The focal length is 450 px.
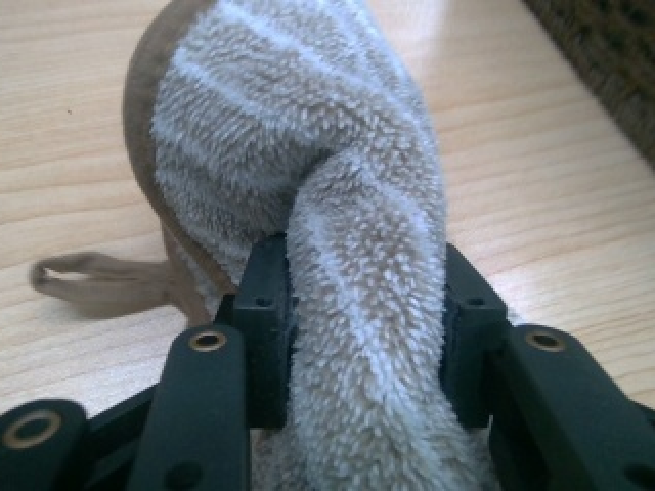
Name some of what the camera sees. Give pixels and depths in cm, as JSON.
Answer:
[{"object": "fuzzy sock", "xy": [301, 174], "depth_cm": 9.0}]

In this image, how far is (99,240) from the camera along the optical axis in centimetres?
15.2

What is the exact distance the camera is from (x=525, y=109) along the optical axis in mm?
194

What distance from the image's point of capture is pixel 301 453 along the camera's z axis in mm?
71

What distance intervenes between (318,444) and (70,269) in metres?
0.118

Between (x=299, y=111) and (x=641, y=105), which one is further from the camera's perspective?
(x=641, y=105)

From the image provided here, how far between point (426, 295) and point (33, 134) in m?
0.174

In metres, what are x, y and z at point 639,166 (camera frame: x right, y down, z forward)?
(0.125, -0.032, 0.183)

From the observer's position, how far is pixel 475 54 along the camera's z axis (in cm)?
20.9

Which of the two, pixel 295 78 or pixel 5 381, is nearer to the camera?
pixel 295 78

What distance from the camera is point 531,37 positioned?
0.217 m

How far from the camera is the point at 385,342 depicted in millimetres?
73

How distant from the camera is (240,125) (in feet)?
0.287

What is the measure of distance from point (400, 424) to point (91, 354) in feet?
0.354

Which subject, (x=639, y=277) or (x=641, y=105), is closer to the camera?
(x=639, y=277)

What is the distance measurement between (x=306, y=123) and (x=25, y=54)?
0.183 meters

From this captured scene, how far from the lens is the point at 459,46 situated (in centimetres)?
21.1

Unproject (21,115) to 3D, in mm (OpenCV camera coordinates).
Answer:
(-127, -54, 176)
